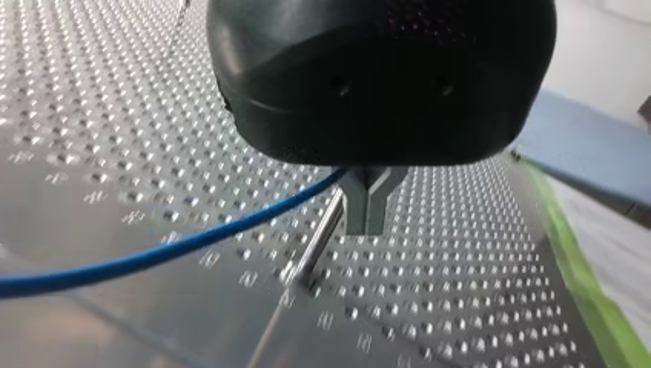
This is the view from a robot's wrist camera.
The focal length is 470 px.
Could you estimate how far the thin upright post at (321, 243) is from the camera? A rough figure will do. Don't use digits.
nine inches
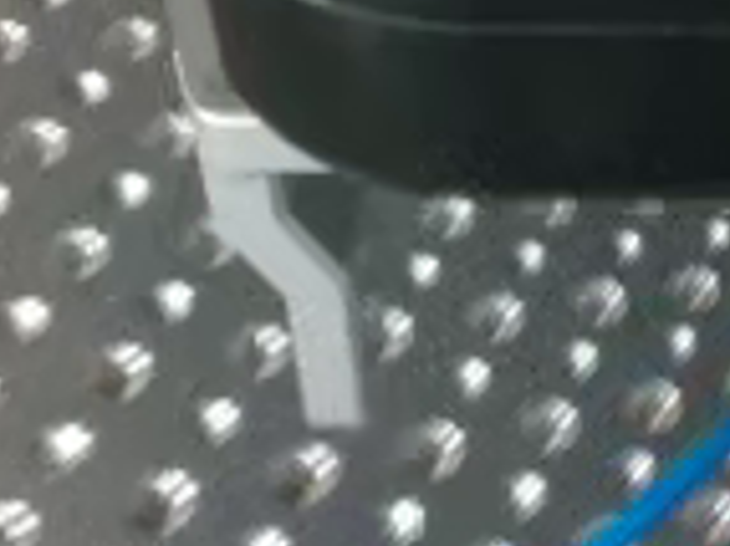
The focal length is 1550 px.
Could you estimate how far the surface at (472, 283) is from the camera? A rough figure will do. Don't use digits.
nine inches
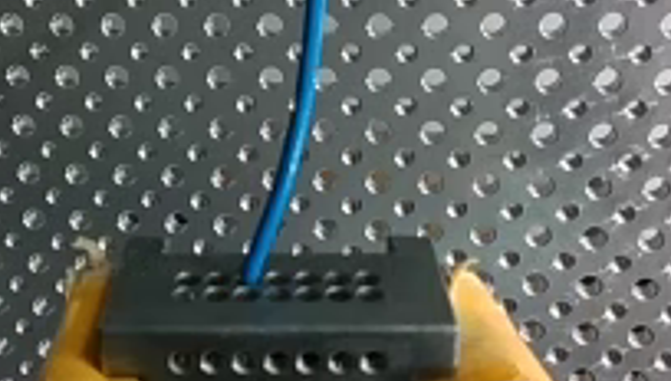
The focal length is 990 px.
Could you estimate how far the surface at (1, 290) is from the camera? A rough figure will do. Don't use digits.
sixteen inches
